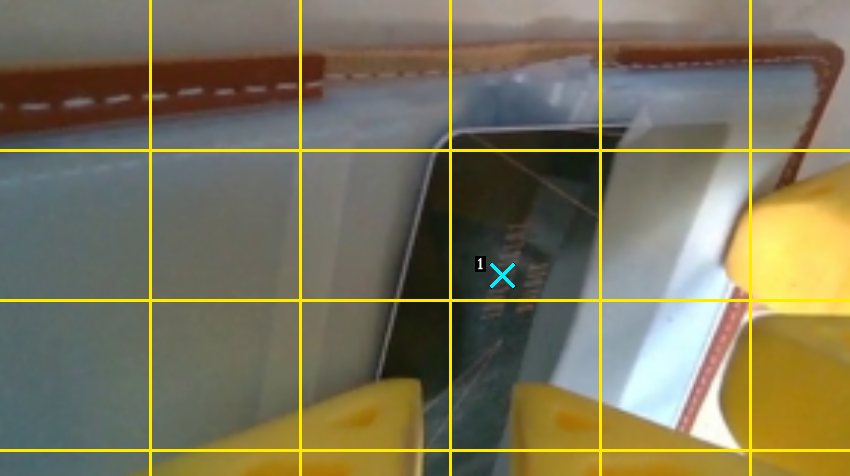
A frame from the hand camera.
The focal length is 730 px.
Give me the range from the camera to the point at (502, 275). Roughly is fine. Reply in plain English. The distance between the camera and the point at (502, 275) comes out to 10 cm.
